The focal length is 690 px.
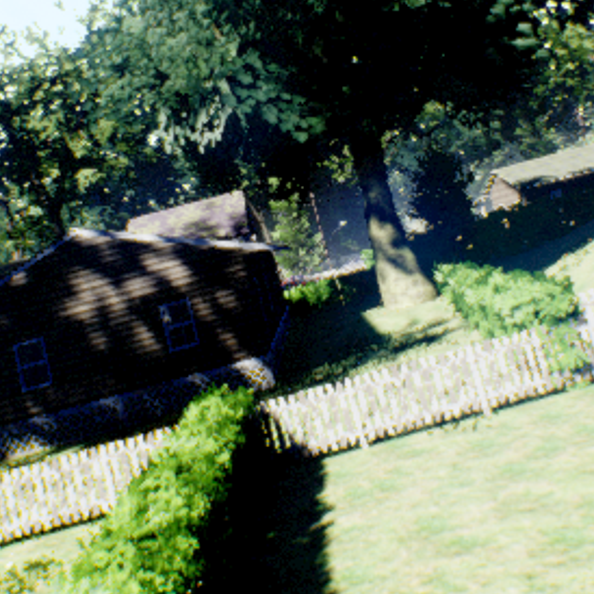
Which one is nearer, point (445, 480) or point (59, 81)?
point (445, 480)

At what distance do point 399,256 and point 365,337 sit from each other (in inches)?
192

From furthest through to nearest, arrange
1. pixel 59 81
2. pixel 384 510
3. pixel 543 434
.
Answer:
pixel 59 81
pixel 543 434
pixel 384 510

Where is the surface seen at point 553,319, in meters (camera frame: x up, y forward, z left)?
(-0.35, 14.15, -5.16)

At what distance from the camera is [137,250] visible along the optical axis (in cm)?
2370

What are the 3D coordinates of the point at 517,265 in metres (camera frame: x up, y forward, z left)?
(1.98, 38.39, -12.15)

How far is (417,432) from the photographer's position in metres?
14.6

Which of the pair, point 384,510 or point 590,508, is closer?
point 590,508

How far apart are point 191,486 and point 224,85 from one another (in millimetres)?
21425

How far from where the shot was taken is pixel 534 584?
8.11 m

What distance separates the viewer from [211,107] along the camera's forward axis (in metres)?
28.0

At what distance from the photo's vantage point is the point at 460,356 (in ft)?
46.9

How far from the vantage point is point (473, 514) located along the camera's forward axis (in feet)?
33.4

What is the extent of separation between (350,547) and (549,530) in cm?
269

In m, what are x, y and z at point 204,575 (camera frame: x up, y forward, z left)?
(-2.88, 8.16, 0.98)

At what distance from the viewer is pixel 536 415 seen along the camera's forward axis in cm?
1356

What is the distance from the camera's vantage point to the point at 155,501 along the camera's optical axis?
346 inches

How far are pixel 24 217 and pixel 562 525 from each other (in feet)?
141

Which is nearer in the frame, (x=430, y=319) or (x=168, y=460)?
(x=168, y=460)

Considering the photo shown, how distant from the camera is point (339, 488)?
41.6 ft

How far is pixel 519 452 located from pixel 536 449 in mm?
283

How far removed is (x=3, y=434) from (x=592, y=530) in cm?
2041

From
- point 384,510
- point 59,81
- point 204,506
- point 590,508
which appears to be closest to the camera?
point 204,506
